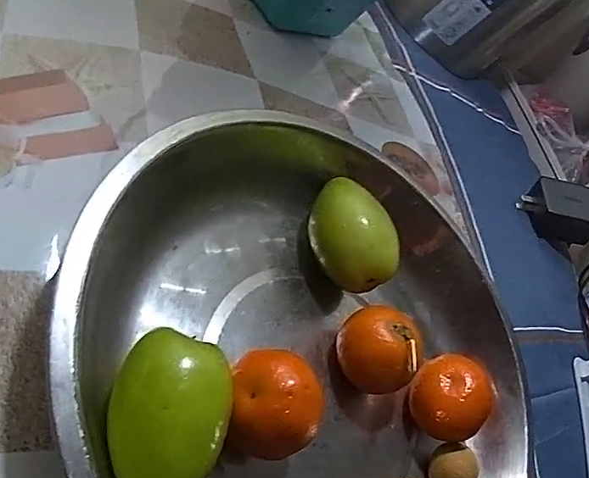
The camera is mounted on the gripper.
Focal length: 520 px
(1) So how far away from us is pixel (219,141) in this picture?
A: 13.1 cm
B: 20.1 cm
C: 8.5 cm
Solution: B
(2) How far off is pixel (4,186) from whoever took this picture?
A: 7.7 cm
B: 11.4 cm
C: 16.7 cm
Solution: C
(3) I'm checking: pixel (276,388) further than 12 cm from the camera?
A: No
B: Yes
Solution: B
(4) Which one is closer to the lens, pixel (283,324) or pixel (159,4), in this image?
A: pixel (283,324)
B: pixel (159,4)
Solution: A
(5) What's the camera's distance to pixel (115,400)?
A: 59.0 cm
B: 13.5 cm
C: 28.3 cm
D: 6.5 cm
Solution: B
